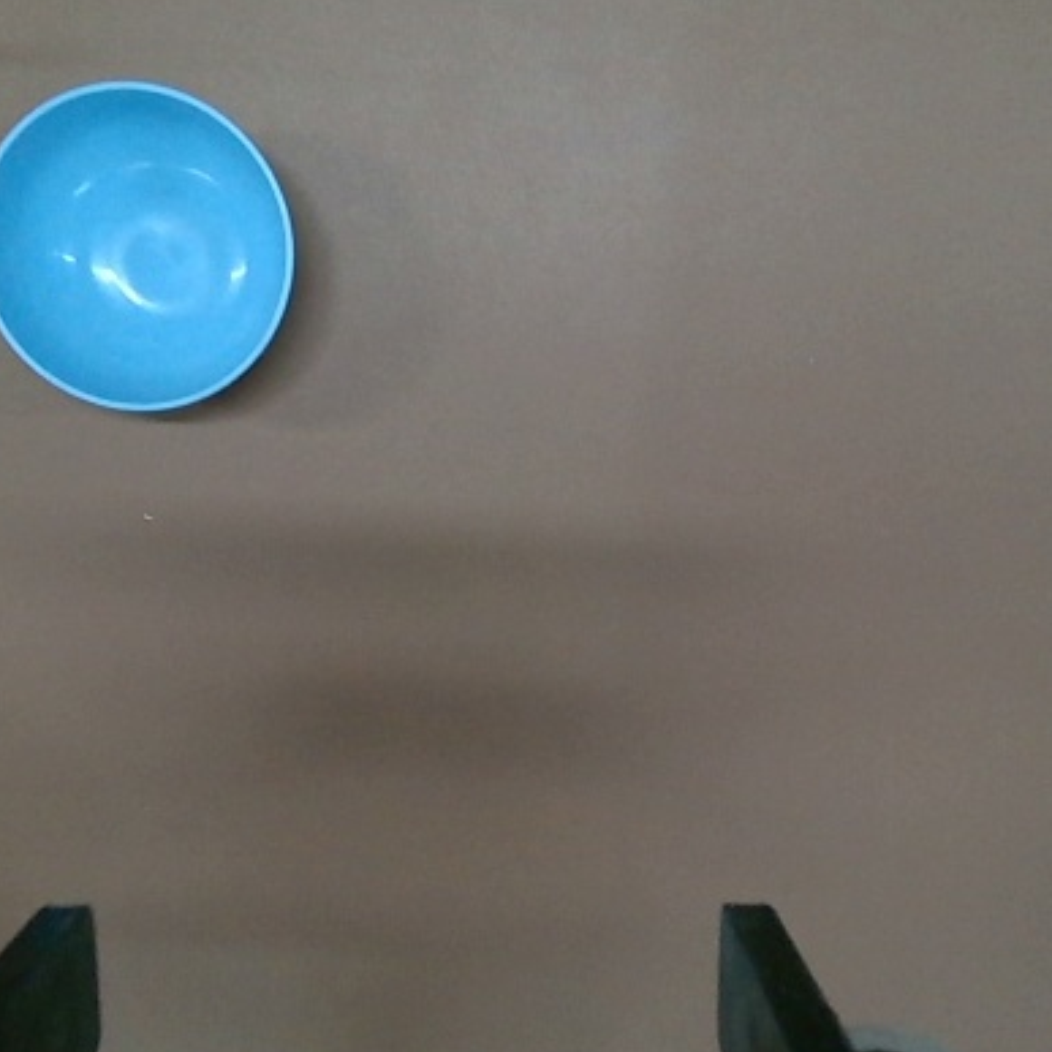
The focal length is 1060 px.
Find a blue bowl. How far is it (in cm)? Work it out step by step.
Pixel: (134, 237)
Endpoints: (133, 82), (133, 409)
Apparent span = 409 − 82 = 327 px
Physical span ≈ 13.6 cm
Depth = focal length × physical span ÷ apparent span = 1060 × 13.6 ÷ 327 = 44.1 cm
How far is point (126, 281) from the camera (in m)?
0.483
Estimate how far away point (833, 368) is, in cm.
50.5
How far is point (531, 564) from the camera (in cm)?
52.2
